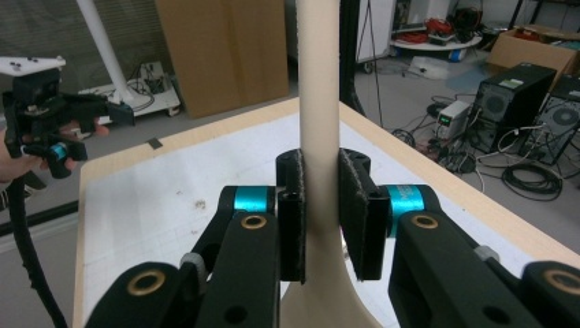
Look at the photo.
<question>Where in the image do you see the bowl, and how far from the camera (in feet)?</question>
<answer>not in this picture</answer>
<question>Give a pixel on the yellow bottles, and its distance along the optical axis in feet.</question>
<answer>yellow bottles not found</answer>
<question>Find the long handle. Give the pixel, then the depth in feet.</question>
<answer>(319, 82), 0.3 feet</answer>
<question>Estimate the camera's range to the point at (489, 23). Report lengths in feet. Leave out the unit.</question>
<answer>9.0</answer>
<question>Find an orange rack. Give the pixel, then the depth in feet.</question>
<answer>not in this picture</answer>
